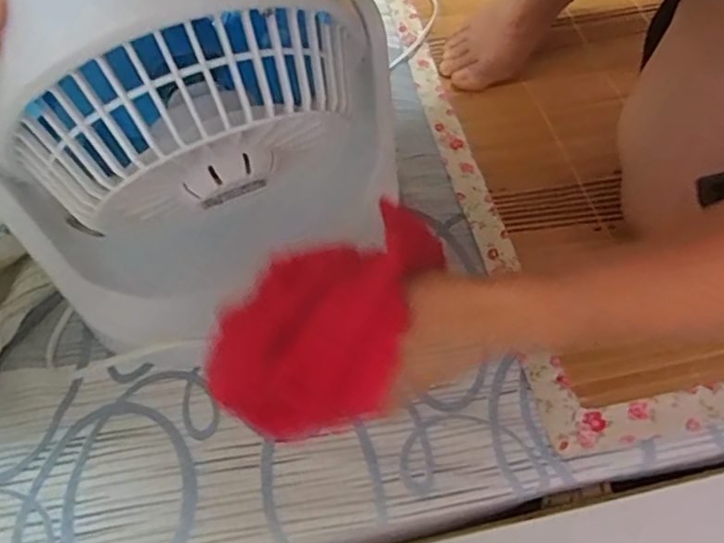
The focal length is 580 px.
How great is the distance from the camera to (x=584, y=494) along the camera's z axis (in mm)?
391

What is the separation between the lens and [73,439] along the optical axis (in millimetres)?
390

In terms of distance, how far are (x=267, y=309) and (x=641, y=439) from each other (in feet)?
0.840

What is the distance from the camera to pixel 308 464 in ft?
1.225

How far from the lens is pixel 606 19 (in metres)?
0.609

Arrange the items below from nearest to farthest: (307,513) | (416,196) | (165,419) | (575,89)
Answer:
(307,513)
(165,419)
(416,196)
(575,89)

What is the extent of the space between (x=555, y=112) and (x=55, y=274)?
1.471 ft

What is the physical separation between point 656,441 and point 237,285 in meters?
0.304

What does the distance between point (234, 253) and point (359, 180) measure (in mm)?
107

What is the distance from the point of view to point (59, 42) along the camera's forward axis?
234mm

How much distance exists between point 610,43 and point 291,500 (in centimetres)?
53.3

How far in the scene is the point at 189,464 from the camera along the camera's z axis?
0.379 metres

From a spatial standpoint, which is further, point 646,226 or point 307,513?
point 646,226

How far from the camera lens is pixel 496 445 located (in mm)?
372

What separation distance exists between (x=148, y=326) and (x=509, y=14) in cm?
43.0

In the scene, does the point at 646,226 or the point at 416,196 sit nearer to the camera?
the point at 646,226

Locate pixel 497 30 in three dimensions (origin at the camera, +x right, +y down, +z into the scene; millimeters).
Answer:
(135, -240, 555)

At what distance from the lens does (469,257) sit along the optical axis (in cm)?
45.7

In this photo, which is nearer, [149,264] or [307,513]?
[307,513]

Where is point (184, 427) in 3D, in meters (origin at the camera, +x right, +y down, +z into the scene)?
(-0.117, 0.102, 0.394)

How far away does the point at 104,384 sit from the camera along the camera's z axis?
411mm

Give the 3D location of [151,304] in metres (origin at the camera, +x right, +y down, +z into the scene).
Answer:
(-0.148, 0.023, 0.416)

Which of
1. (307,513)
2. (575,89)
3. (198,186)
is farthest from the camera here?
(575,89)
